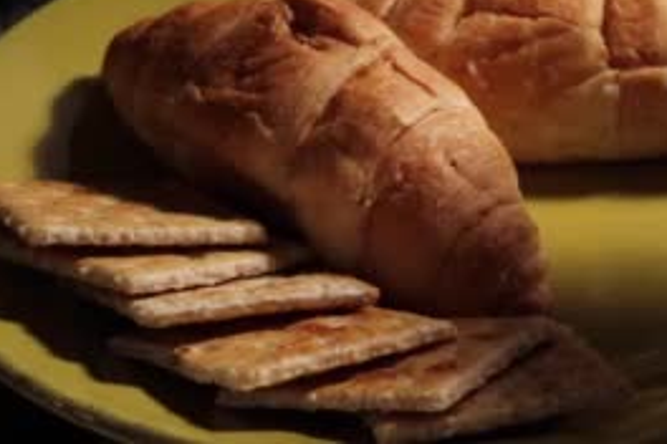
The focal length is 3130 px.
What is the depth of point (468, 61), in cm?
72.8
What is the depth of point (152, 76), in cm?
71.1
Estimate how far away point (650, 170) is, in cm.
73.3
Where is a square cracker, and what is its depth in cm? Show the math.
Position in the image: (281, 346)
Endpoints: (114, 351), (453, 331)
Apparent size = sqrt((453 - 114)^2 + (351 - 331)^2) = 340 px
Physical size: about 6.8 cm
Depth = focal length * physical size / apparent size = 3130 * 6.8 / 340 = 62.6 cm
